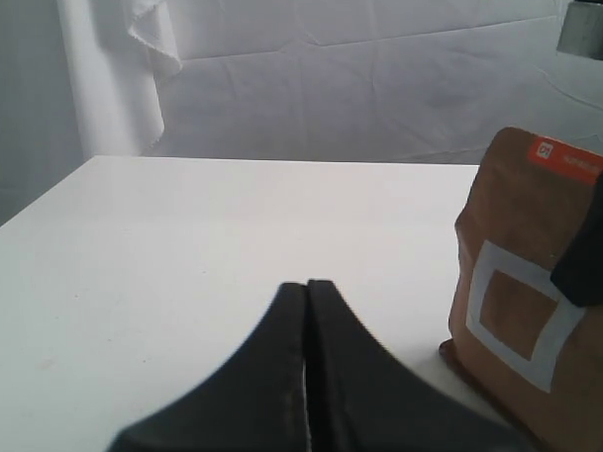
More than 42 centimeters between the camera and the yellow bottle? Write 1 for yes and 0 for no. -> I don't see the yellow bottle anywhere in the frame.
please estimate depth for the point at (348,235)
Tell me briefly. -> 51.5 centimeters or so.
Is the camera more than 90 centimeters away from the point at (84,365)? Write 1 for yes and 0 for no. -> 0
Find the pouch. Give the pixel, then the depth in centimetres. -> (518,308), 27.4 centimeters
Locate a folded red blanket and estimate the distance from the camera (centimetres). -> This photo doesn't show any folded red blanket.
